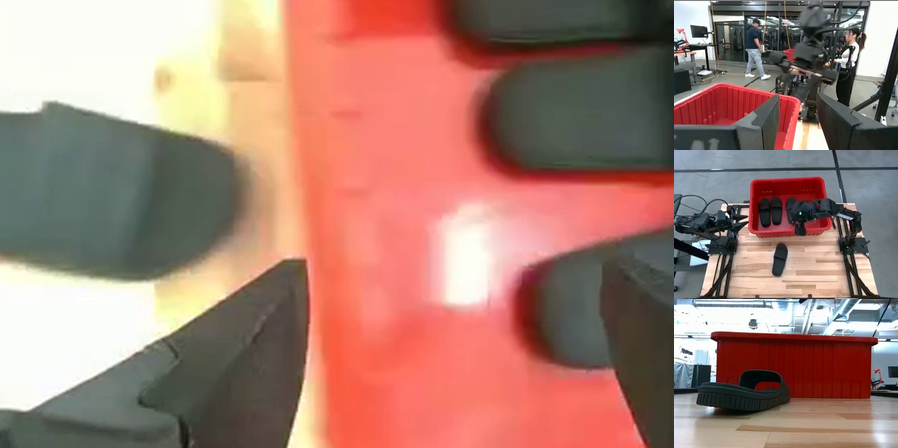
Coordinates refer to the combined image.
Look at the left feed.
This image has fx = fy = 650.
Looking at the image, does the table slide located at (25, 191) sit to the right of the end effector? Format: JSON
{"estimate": false}
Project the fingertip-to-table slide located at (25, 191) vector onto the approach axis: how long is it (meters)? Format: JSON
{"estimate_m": 0.219}
